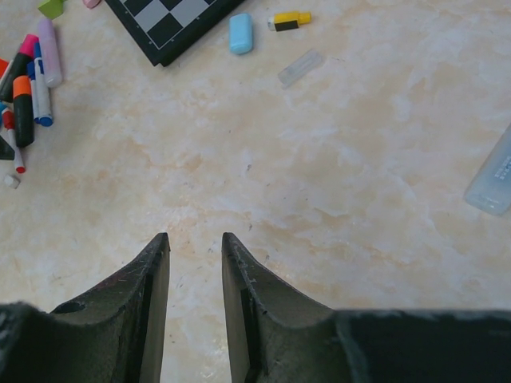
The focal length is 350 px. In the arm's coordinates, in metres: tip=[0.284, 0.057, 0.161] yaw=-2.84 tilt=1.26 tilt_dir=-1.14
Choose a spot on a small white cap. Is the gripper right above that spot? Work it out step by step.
Small white cap: at (11, 179)
Where the gripper would land: (268, 281)
Gap right in the image ~ -0.314 m
Gap up in the image ~ 0.138 m
Image right, in the arm's axes = (cos(yaw), sin(yaw)) = (cos(-2.84), sin(-2.84)) = (-0.955, -0.297)
Image up, in the arm's axes = (-sin(yaw), cos(yaw)) = (0.297, -0.955)
Move = gap right * image right + gap up * image up = -0.314 * (-0.955, -0.297) + 0.138 * (0.297, -0.955) = (0.341, -0.039) m
New position = tip + move = (0.284, 0.057) + (0.341, -0.039) = (0.625, 0.018) m
Length of the move = sqrt(0.341**2 + (-0.039)**2) = 0.343 m
Lined up (within 0.02 m)? 0.343 >= 0.02, so no
